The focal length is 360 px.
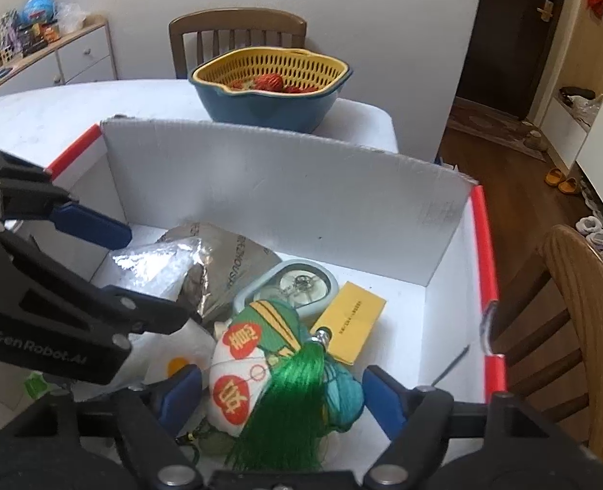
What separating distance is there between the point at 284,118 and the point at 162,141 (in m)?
0.17

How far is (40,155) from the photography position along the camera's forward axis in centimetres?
41.2

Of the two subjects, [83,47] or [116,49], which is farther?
[116,49]

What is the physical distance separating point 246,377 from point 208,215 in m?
0.19

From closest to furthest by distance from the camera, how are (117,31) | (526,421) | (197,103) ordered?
(526,421), (197,103), (117,31)

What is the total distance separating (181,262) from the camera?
0.21m

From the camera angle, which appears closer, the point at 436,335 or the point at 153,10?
the point at 436,335

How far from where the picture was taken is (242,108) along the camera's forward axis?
1.223 feet

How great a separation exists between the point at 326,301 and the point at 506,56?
2.93 meters

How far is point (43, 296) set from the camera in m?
0.09

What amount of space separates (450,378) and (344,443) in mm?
77

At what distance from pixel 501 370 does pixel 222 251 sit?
182 mm

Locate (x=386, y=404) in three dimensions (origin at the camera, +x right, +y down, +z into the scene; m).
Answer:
(0.028, 0.050, 0.105)

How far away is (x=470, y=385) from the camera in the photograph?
0.466ft

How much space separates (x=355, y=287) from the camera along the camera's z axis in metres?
0.24

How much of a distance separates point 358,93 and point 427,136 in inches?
12.23

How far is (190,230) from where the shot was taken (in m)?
0.26

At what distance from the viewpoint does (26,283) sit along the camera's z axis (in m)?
0.09

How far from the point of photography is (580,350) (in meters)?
0.31

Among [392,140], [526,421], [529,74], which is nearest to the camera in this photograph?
[526,421]

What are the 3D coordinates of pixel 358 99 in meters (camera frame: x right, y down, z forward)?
(0.209, -0.529, 1.224)

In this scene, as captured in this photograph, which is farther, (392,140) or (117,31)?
(117,31)

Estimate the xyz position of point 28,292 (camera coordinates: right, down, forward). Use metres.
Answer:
(-0.083, 0.012, 0.086)
